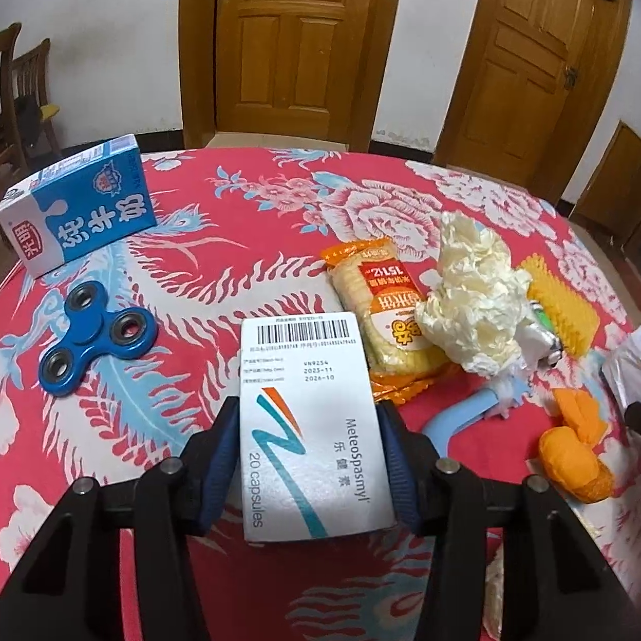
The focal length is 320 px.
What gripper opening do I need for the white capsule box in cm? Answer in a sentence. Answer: The physical width of the white capsule box comes out to 4.9 centimeters.
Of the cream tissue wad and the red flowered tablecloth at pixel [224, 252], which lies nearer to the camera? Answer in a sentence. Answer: When the cream tissue wad and the red flowered tablecloth are compared by distance to the camera, the closer is the cream tissue wad.
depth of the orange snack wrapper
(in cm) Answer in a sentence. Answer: The orange snack wrapper lies at roughly 14.2 centimeters from the camera.
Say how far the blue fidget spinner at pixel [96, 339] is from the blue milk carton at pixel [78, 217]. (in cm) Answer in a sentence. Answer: The segment joining the blue fidget spinner and the blue milk carton has a length of 9.3 centimeters.
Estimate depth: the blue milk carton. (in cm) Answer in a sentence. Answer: The depth of the blue milk carton is 15.6 centimeters.
